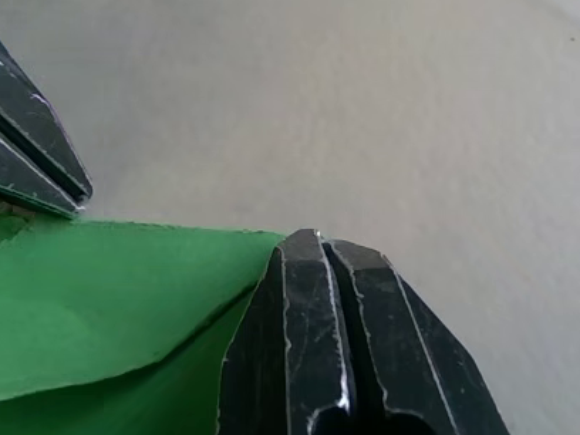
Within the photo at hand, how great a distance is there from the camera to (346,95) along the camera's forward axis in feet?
0.402

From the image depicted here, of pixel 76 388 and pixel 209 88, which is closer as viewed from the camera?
pixel 76 388

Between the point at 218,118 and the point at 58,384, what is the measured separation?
60 millimetres

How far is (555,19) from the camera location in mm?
137

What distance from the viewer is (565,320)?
0.103 metres

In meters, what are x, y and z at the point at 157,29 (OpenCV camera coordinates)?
(-0.030, -0.043, 0.125)

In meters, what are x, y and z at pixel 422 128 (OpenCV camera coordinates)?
(0.029, -0.019, 0.121)

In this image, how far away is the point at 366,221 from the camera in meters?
0.110

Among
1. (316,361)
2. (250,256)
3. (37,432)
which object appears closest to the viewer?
(316,361)

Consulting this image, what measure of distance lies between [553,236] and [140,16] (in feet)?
0.335

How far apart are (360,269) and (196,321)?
3.3cm

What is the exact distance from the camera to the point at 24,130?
94 mm

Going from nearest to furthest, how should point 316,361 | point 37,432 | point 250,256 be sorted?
point 316,361, point 37,432, point 250,256

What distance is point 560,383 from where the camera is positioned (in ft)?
0.319

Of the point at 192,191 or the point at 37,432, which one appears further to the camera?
the point at 192,191

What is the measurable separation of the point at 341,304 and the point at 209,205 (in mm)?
45

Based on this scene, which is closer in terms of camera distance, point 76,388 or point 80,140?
point 76,388

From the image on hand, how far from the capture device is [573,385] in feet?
0.319

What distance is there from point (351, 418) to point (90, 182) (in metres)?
0.069

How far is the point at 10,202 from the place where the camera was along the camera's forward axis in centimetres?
10.0

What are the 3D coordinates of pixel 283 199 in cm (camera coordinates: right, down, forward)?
(-0.1, -0.4, 11.1)

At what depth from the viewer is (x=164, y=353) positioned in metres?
0.092
